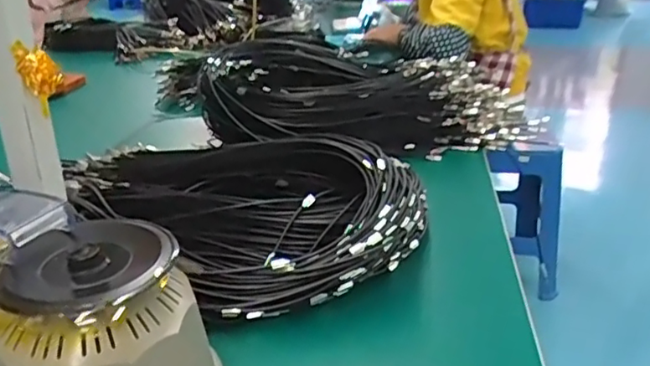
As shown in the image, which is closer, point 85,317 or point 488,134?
point 85,317

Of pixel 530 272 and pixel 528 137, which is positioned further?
pixel 530 272

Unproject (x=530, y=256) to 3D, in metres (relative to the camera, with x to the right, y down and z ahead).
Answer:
(0.606, 0.217, 1.726)

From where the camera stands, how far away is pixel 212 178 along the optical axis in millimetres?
784

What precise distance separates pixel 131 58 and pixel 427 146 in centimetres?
96.5

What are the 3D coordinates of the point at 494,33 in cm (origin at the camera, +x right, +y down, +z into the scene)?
(45.0, -39.6, 155.7)

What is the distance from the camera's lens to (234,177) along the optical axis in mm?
776

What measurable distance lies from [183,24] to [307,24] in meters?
0.40

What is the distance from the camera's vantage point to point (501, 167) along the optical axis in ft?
5.26

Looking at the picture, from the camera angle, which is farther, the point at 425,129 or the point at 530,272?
the point at 530,272

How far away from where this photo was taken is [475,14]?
1.51 meters

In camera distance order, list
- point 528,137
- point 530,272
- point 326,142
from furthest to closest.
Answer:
point 530,272, point 528,137, point 326,142

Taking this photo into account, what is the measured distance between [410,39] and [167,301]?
1.37m

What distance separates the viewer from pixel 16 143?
0.49 m

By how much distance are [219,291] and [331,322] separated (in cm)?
12.7

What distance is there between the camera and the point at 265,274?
53.9cm

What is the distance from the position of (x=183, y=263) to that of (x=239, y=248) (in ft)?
0.21

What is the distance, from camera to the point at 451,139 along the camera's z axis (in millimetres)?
979

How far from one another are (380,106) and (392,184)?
335mm

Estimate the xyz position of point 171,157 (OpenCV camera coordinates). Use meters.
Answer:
(-0.211, -0.034, 0.799)

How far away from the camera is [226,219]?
627mm

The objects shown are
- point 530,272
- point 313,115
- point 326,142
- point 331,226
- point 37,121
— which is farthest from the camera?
point 530,272

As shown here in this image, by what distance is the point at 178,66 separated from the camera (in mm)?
1319
